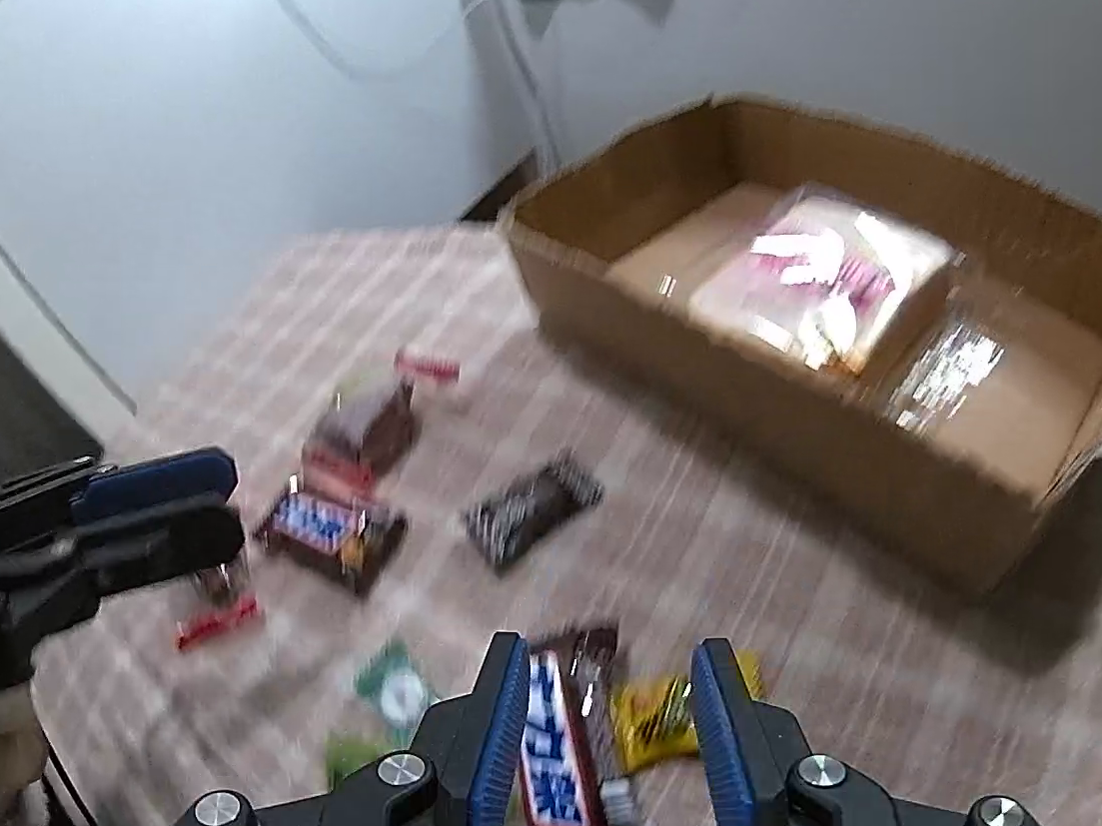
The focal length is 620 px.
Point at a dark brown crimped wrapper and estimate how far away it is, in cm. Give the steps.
Pixel: (509, 521)
Opposite edges: (477, 546), (584, 469)
Apparent size = √((584 - 477)² + (546 - 469)²) = 132 px
Physical size ≈ 5.1 cm
Depth = focal length × physical size / apparent size = 620 × 5.1 / 132 = 24.0 cm
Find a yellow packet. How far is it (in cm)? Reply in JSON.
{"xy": [652, 724], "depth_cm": 17.7}
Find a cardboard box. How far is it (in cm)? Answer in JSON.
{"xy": [619, 238], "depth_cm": 31.2}
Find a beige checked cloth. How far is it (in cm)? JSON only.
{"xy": [1097, 661], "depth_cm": 14.9}
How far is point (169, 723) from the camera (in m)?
0.220
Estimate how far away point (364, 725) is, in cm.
20.3
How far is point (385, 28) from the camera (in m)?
0.495
